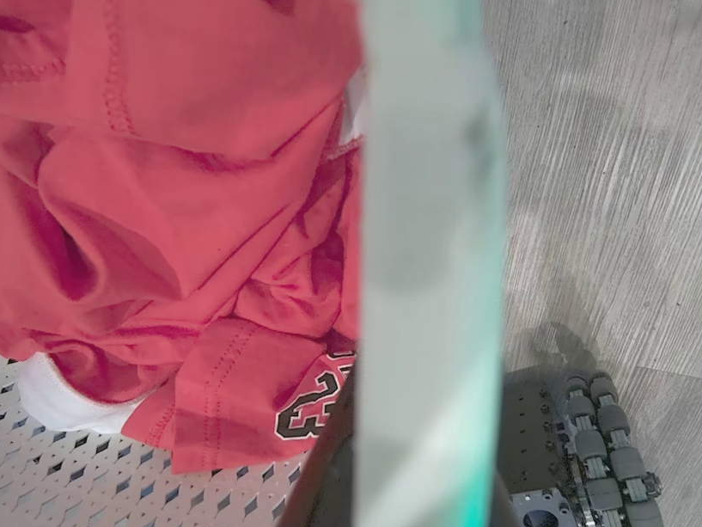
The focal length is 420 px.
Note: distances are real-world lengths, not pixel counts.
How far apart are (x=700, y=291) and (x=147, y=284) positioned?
436 mm

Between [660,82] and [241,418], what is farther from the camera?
[660,82]

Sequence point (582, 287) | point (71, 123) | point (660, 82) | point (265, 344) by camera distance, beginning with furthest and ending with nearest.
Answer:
point (582, 287) > point (660, 82) > point (265, 344) > point (71, 123)

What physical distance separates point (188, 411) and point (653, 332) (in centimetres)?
40.9

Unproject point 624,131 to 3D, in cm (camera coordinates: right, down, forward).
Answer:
(23.2, -11.2, 33.8)

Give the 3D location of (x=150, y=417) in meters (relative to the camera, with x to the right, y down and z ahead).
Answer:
(-0.079, 0.061, 0.172)

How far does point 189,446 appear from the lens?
0.530ft

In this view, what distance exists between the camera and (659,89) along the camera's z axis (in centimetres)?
32.1

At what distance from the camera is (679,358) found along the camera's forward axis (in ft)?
1.225

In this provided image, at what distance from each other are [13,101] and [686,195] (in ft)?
1.427

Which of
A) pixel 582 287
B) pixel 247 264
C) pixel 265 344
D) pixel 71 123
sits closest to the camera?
pixel 71 123

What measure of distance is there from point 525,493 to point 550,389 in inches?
5.06

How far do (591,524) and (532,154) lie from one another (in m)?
0.296

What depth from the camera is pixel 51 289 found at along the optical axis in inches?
5.42

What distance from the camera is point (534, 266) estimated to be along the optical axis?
0.393 m

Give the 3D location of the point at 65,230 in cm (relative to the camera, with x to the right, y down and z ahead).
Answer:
(-8.9, -1.0, 14.0)

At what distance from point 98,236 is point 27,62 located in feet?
0.159

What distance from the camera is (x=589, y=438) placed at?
11.37 inches

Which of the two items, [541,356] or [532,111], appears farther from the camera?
[541,356]

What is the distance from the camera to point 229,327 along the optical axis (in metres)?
0.162

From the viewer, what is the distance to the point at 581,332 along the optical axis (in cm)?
39.7

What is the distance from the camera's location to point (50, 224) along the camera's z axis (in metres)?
0.137

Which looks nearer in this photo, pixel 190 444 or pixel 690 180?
pixel 190 444
